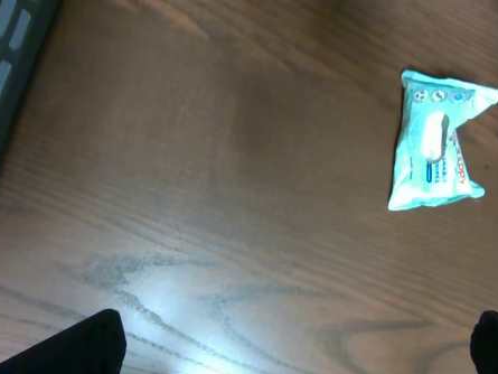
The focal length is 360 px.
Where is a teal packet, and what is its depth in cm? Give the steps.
Location: (445, 101)
Edges: (438, 204), (452, 79)
Apparent span = √((452 − 438)² + (204 − 79)²) = 126 px
True span ≈ 12.1 cm
Distance = focal length × true span / apparent span = 360 × 12.1 / 126 = 34.6 cm
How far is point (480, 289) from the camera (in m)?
0.365
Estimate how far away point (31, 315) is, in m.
0.290
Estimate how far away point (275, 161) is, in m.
0.324
